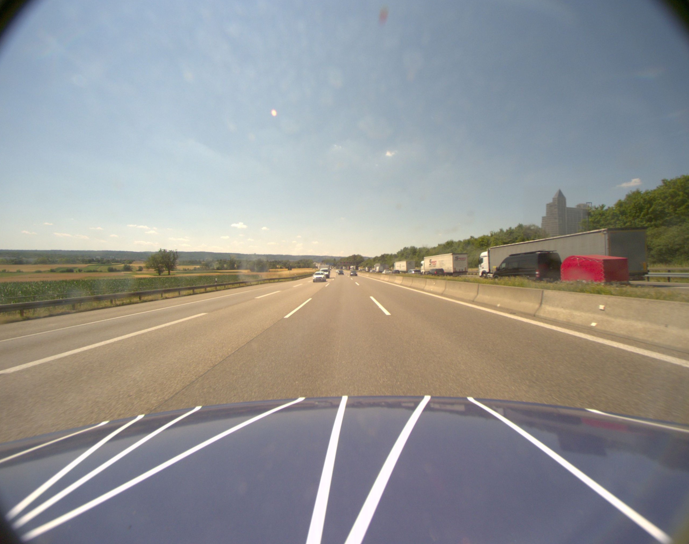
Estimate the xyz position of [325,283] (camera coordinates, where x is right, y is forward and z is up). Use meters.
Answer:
(-2.59, 32.86, -1.57)

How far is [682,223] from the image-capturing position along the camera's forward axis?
99.8ft

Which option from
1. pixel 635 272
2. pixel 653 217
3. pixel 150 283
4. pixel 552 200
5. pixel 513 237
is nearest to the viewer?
pixel 635 272

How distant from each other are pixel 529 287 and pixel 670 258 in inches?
1315

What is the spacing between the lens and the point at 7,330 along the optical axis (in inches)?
349

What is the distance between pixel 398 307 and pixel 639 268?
1382cm

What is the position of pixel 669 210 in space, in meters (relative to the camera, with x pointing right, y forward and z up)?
(41.72, 31.20, 7.94)

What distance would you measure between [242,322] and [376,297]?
26.2 feet

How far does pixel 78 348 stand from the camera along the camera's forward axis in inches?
239

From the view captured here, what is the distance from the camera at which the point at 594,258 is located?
14.1 metres

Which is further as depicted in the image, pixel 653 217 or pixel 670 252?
pixel 653 217

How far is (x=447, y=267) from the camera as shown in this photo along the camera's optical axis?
4241cm

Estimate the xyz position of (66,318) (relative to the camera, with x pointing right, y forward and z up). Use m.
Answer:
(-12.87, 11.33, -2.15)

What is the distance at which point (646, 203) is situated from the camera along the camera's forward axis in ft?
108

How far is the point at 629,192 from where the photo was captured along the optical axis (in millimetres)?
37300

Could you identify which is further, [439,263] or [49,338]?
[439,263]

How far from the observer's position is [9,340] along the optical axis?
23.9ft

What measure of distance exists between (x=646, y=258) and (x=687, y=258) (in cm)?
1886

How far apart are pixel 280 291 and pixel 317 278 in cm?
1474

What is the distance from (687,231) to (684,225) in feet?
3.14

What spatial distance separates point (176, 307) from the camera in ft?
45.1

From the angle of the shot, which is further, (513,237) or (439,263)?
(513,237)

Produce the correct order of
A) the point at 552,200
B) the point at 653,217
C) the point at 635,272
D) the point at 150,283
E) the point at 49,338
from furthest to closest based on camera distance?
the point at 653,217, the point at 150,283, the point at 552,200, the point at 635,272, the point at 49,338
